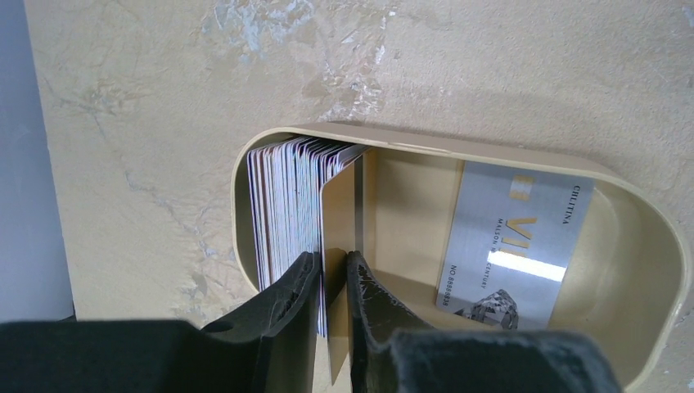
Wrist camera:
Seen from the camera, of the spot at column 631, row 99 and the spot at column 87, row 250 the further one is the spot at column 87, row 250.
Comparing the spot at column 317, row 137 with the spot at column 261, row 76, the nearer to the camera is the spot at column 317, row 137.
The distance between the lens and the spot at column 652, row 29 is 0.13 m.
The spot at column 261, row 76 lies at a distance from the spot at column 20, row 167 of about 0.31 m.
